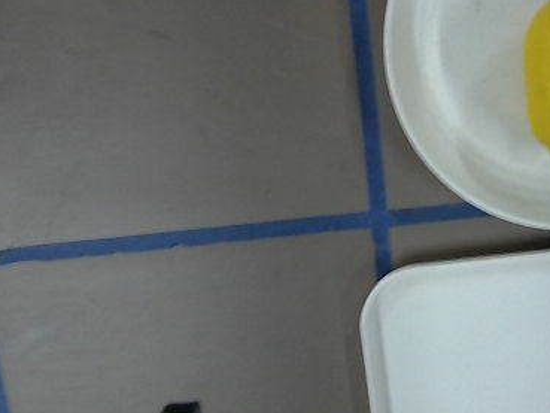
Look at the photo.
The spot at pixel (x=458, y=67) is at a depth of three hundred sixty millimetres.
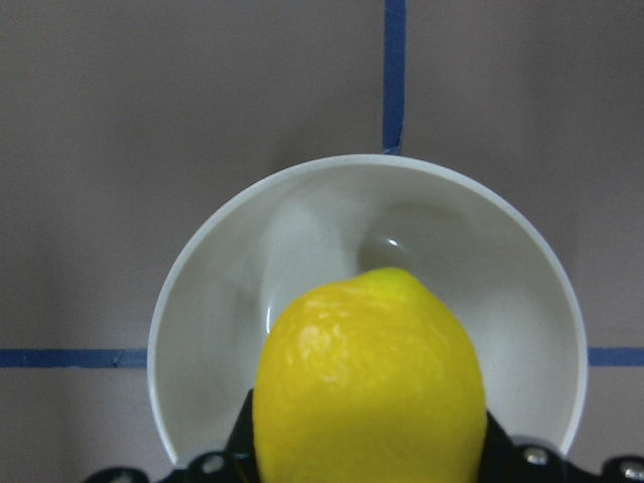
The spot at pixel (x=332, y=203) is at a depth of one hundred ninety-seven millimetres.
